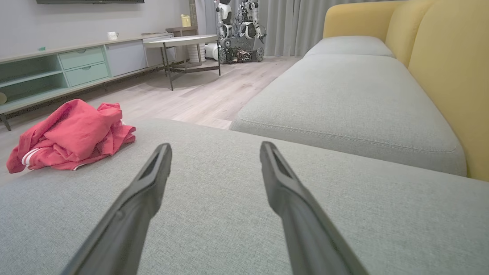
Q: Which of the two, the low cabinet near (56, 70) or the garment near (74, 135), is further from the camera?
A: the low cabinet
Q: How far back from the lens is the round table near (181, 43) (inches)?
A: 82.5 in
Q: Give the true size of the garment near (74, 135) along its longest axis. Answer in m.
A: 0.249 m
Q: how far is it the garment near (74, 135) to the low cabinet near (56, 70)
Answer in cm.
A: 195.8 cm
